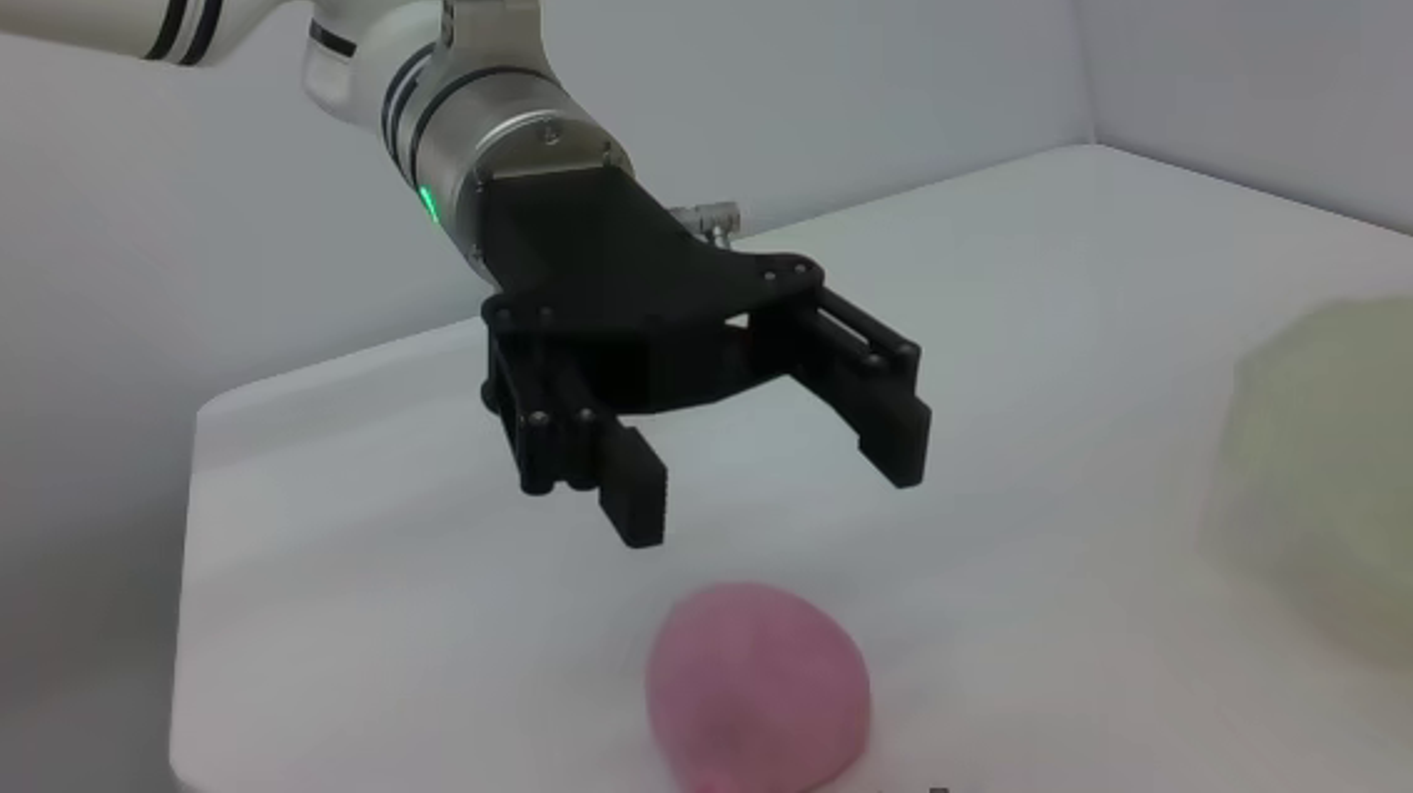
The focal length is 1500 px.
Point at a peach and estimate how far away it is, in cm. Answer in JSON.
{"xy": [756, 692], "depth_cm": 47.5}
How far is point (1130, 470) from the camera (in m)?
0.583
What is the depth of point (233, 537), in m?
0.696
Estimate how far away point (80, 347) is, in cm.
89.0
